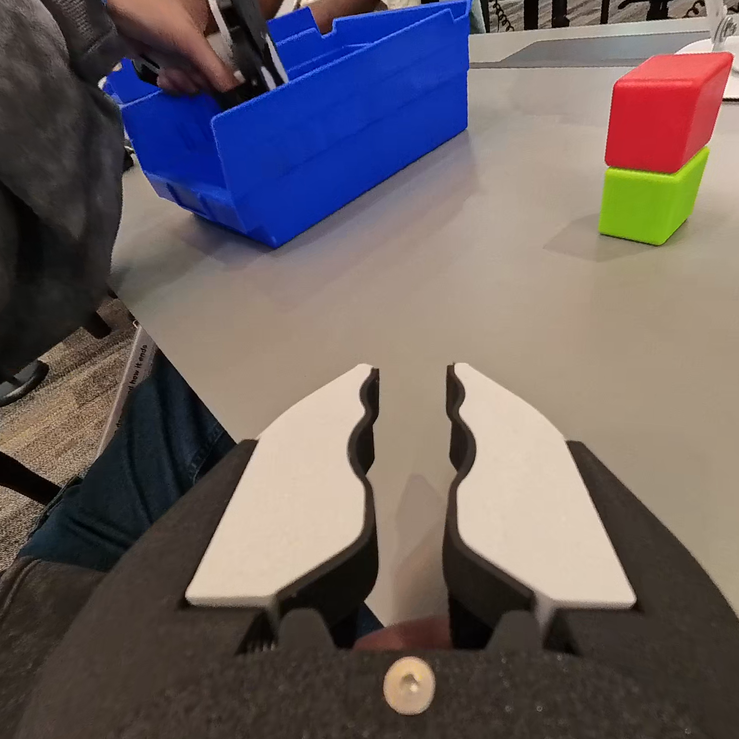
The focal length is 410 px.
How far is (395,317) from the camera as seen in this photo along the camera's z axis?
0.265 metres

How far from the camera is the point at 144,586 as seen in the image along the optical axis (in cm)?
6.5

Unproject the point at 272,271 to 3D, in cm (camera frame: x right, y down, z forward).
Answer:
(-7.7, -7.8, 35.6)

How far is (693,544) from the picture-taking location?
0.415ft

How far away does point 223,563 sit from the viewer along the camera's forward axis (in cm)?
6.8

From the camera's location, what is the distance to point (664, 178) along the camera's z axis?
21.5 centimetres

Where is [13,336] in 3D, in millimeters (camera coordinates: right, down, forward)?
(-266, -22, 349)

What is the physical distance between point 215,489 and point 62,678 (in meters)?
0.034

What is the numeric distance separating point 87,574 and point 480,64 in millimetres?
775

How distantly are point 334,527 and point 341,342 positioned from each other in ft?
0.641

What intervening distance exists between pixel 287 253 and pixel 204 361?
0.130m

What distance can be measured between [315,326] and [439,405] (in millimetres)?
115

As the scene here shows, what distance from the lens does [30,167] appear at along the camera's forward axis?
311mm

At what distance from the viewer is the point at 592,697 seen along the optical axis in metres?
0.043

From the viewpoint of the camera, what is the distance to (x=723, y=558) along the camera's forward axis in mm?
121

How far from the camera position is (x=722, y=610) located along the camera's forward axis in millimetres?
53

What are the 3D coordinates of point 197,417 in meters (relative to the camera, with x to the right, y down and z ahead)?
(-0.145, 0.043, 0.371)
